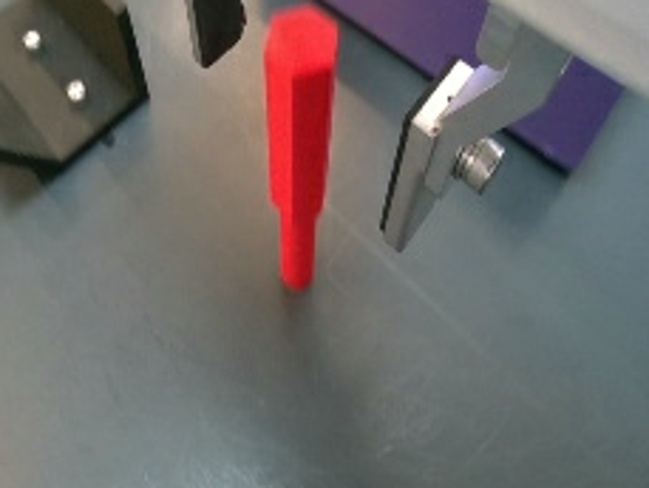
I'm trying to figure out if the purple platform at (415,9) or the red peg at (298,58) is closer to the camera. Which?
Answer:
The red peg.
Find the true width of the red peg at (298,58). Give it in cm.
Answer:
1.8 cm.
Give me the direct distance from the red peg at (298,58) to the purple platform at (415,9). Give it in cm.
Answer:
14.9 cm.
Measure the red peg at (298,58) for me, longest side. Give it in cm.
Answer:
9.8 cm.
